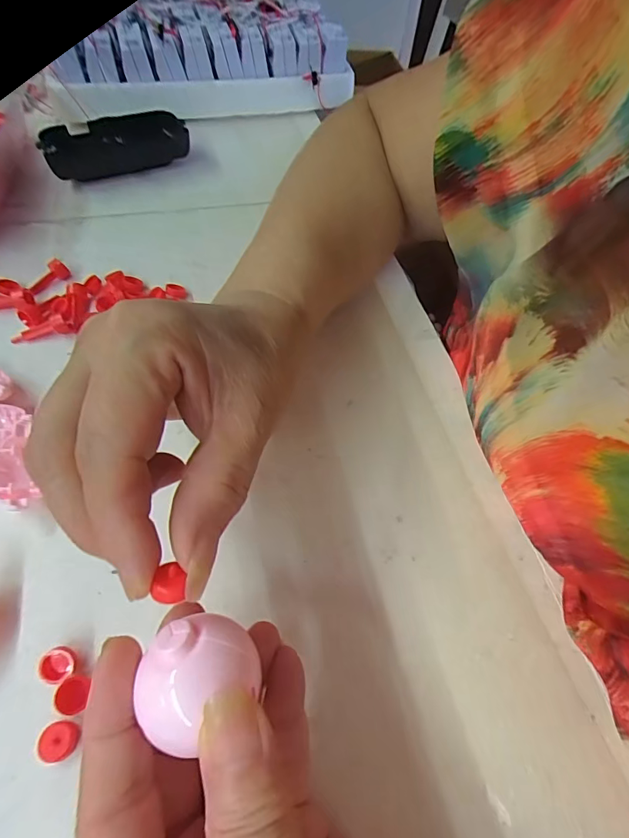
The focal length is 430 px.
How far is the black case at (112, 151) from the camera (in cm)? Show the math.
Opposite edges: (44, 158), (189, 134)
True size ~ 12.2 cm
Apparent size = sqrt((189 - 44)**2 + (158 - 134)**2) = 147 px
Distance = focal length * true size / apparent size = 430 * 12.2 / 147 = 35.7 cm
